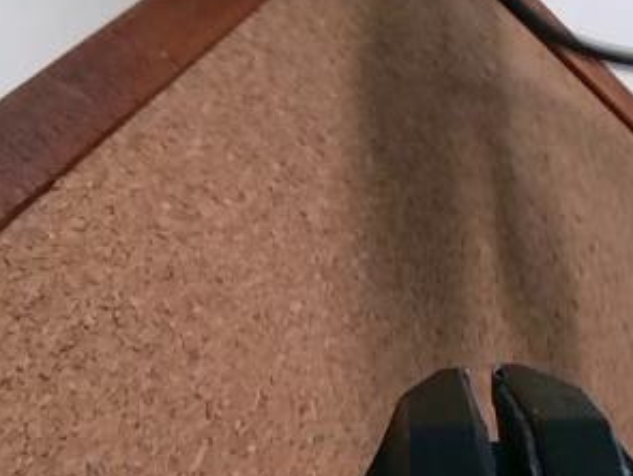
please estimate depth for point (69, 146)
Tell me briefly.
16.5 cm, roughly.
depth from camera for point (76, 264)
Tell me briefly.
Estimated at 15.4 cm.
quick q: point (430, 228) under 47 cm from the cam?
Yes
Tell me the distance between the camera and point (333, 404). Tell me briefly.
Its depth is about 16.8 cm.
Estimate the distance that separates point (271, 226) and point (71, 187). Tell me briefly.
Best guess: 4.2 cm.
need distance point (76, 264) to point (430, 228)
Tell me briefly.
That's roughly 9.1 cm.
